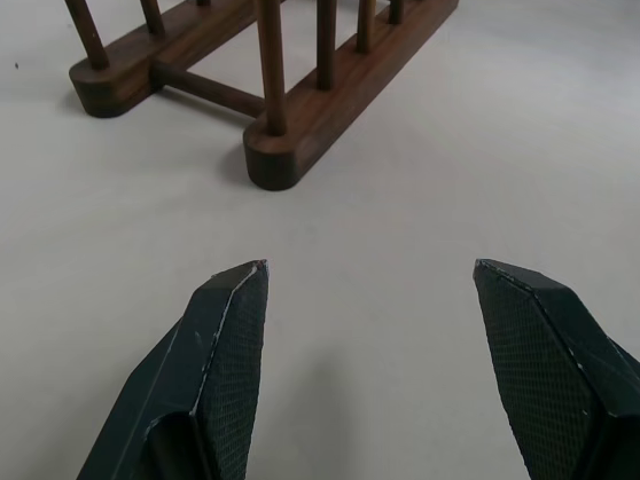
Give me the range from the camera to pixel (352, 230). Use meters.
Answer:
The camera is 0.166 m from pixel (352, 230).
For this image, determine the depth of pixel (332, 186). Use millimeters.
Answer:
The camera is 182 mm from pixel (332, 186).
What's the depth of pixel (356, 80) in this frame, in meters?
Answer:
It's about 0.203 m away.
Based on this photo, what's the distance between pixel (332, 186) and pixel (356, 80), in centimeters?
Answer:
Roughly 5.5 cm.
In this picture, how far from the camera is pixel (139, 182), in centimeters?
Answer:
Maybe 18.2 cm.
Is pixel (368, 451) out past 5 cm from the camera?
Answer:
yes
